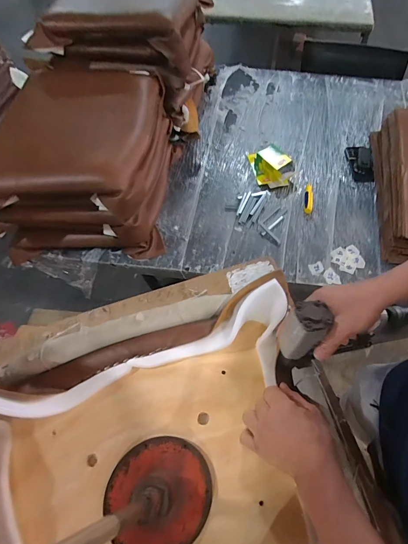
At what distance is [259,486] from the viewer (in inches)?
17.90

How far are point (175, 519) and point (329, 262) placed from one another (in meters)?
0.771

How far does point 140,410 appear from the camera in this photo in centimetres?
52.7

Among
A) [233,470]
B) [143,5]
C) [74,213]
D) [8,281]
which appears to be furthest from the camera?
[8,281]

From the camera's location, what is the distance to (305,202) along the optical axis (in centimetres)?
107.4

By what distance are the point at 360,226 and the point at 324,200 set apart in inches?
6.17

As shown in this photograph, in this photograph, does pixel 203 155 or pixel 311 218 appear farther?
pixel 203 155

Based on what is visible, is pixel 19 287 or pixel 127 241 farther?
pixel 19 287

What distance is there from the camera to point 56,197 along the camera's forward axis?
3.052ft

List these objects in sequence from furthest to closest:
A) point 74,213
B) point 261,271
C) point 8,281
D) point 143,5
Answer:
point 8,281, point 143,5, point 74,213, point 261,271

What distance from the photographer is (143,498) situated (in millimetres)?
394

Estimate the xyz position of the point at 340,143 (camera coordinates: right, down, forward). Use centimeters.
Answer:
(54.2, -50.7, 118.8)

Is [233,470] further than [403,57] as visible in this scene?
No

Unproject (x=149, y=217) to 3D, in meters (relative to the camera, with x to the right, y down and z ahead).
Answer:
(-0.159, -0.173, 1.063)

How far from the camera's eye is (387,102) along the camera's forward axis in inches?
48.83

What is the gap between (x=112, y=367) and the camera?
1.822 feet

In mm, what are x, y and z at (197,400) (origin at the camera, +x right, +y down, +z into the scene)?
(-5, 206, 520)

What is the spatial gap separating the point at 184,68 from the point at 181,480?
1110mm

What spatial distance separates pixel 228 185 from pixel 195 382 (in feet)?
2.632

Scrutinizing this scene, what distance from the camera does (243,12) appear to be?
1.939 metres

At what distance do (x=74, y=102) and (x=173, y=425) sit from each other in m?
0.841

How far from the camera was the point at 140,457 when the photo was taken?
0.488 m

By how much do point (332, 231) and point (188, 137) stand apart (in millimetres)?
667
